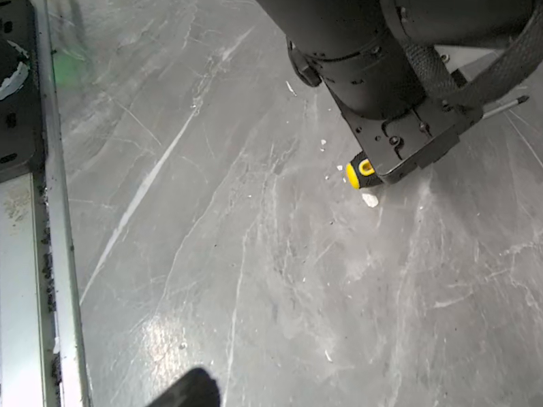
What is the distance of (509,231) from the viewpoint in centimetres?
29.6

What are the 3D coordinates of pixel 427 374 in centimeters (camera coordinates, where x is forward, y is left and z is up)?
(27.7, -9.3, -9.7)

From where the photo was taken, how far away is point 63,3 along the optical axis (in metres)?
0.52

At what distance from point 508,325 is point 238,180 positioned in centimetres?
21.6

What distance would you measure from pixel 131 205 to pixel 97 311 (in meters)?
0.07

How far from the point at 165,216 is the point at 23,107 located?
15.2 cm

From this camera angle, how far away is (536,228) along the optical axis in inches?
11.46

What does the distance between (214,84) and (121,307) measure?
0.18 meters

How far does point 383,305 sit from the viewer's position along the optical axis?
302 mm

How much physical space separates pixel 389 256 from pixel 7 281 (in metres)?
0.24

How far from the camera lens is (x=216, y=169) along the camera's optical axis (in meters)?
0.38

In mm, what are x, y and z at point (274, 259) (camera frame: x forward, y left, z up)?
(337, -6, -35)

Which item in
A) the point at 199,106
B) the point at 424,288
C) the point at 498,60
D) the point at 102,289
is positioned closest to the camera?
the point at 498,60

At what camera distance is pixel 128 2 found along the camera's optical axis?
0.50 metres

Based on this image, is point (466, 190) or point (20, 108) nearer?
point (466, 190)

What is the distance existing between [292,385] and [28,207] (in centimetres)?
22.7

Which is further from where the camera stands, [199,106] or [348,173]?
[199,106]

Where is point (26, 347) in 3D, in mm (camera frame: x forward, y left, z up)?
(355, 133, -75)

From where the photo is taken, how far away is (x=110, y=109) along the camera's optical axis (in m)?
0.43

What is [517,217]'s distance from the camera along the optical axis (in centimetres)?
29.9

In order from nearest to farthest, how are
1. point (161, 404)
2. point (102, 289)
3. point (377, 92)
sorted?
point (161, 404), point (377, 92), point (102, 289)

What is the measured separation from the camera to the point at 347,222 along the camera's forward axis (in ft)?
1.10

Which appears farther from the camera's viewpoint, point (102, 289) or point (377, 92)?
point (102, 289)
